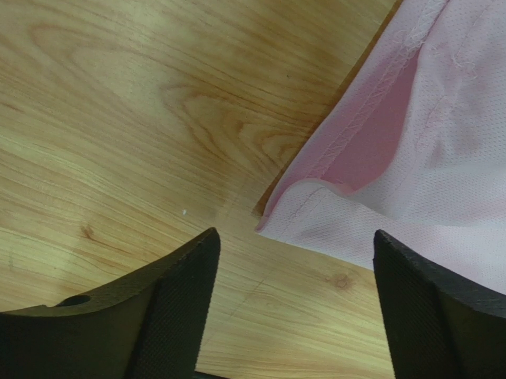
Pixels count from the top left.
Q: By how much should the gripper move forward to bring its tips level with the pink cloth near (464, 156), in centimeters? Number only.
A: 3.2
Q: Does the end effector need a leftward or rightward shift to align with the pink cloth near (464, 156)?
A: right
